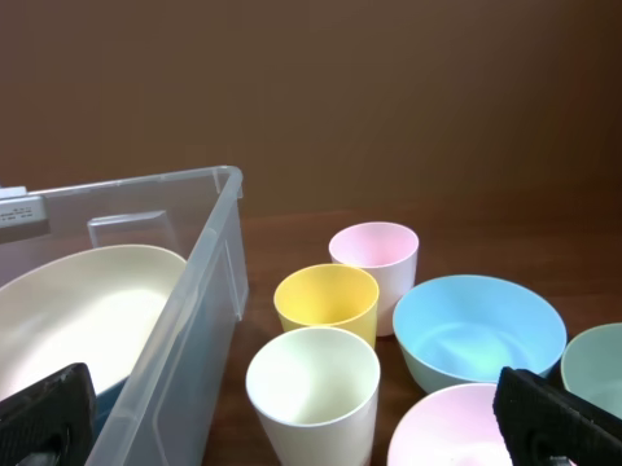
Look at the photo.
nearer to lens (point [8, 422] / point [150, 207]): point [8, 422]
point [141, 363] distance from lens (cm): 19.5
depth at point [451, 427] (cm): 25.9
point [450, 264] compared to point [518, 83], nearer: point [450, 264]
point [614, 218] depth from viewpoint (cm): 50.0
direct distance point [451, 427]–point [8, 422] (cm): 25.2
